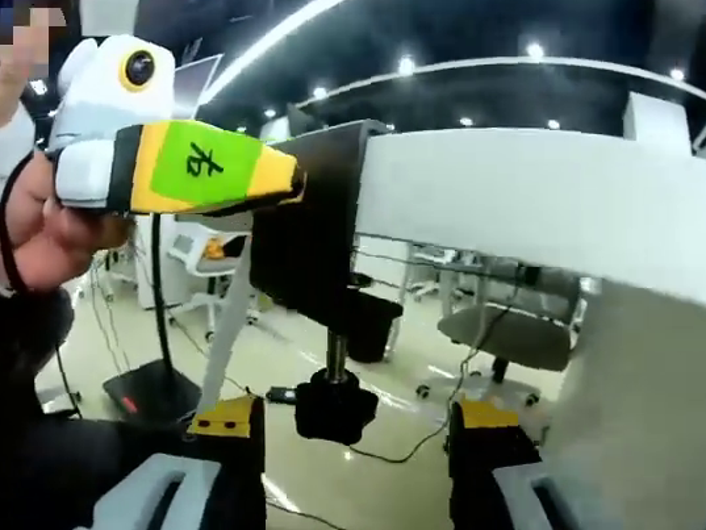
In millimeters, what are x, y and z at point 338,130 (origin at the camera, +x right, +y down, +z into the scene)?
(-4, -34, 65)

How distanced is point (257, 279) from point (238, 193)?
1.50 inches

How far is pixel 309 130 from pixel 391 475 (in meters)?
2.323

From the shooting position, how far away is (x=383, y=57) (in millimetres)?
2745

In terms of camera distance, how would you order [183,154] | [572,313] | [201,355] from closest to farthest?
1. [183,154]
2. [572,313]
3. [201,355]

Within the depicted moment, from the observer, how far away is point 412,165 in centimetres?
5.5

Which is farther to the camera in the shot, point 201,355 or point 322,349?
point 322,349

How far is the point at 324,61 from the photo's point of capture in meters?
2.973

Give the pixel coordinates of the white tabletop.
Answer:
(547, 200)

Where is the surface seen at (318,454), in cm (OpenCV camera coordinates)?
(-11.5, 60.7, 73.8)

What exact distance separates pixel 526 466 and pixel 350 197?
3.37 inches

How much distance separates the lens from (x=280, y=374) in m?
1.202

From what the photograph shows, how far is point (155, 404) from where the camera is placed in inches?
27.02

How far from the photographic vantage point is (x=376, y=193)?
61 millimetres

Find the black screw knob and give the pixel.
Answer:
[334, 409]

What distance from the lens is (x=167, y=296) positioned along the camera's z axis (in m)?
1.605

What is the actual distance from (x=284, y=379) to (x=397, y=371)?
1.857 ft

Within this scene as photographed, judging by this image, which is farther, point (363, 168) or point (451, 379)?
point (451, 379)

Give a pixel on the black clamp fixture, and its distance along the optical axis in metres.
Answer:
(317, 247), 0.071 metres

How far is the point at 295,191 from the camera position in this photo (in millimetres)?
70
